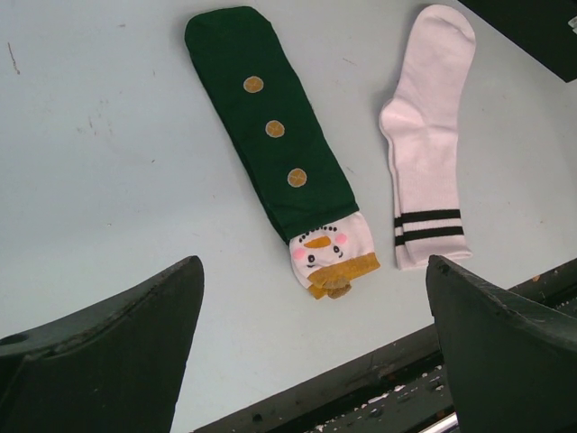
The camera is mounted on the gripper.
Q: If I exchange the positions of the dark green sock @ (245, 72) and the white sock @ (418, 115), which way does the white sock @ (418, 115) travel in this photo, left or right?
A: left
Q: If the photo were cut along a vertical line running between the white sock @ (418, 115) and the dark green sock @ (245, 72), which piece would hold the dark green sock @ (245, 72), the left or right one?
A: left
